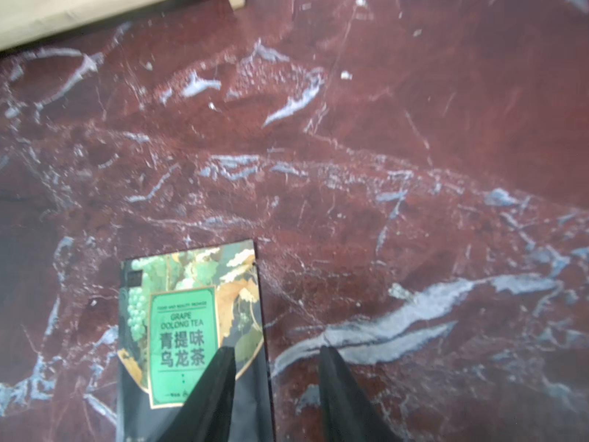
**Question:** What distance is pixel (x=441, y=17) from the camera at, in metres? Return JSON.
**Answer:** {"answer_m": 0.125}

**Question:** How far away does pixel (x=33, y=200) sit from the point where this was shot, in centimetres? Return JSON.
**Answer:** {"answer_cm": 15.4}

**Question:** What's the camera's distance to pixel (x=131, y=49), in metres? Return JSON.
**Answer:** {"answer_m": 0.157}

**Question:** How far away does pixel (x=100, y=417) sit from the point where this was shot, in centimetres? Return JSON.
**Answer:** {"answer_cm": 12.5}

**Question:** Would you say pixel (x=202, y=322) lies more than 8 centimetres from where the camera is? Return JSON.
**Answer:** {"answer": true}

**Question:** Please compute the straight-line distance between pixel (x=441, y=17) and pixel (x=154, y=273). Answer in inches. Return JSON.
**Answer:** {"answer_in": 7.4}

